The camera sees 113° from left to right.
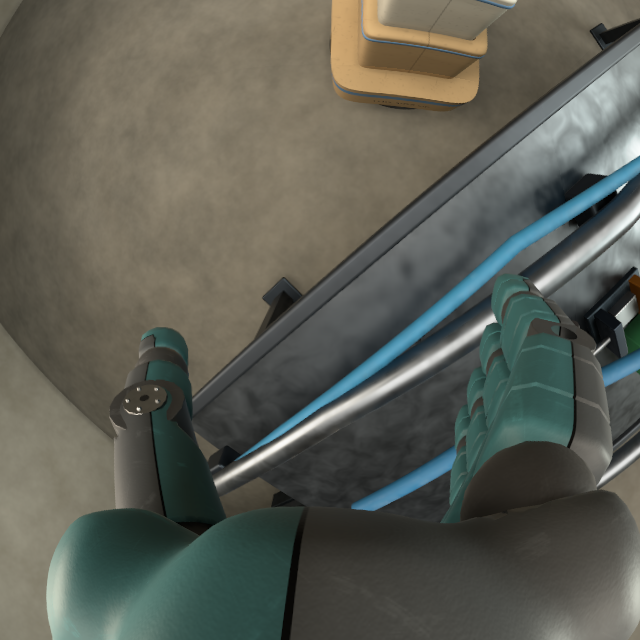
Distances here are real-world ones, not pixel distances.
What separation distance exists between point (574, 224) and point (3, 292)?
282.8 centimetres

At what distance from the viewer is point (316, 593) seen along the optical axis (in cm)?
2.1

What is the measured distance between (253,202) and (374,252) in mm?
892

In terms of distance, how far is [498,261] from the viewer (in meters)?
0.406

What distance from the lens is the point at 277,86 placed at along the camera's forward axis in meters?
1.016

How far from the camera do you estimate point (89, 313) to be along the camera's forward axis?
58.64 inches

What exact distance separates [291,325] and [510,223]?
41.4 centimetres

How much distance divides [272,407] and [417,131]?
1.097 m

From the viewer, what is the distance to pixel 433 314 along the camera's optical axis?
449 mm

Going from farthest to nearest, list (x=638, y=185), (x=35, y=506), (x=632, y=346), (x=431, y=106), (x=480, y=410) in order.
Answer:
1. (x=35, y=506)
2. (x=431, y=106)
3. (x=632, y=346)
4. (x=638, y=185)
5. (x=480, y=410)

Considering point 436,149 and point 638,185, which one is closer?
point 638,185

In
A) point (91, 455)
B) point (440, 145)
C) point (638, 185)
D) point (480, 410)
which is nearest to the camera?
point (480, 410)

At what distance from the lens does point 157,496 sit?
0.235 ft

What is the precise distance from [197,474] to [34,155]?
2.037 metres

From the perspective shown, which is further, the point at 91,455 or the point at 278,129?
the point at 91,455

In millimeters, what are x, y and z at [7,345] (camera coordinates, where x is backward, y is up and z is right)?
(-1571, -184, -2251)

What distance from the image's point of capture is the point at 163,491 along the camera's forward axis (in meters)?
0.074

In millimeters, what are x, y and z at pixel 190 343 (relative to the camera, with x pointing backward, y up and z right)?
(-1521, -116, -640)

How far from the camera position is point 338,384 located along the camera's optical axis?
51.8 cm

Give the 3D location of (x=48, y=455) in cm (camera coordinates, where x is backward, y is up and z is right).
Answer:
(-144.3, -86.8, -173.9)

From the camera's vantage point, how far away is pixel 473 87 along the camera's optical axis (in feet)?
2.655

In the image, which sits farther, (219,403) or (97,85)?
(97,85)

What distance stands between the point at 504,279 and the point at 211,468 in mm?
722
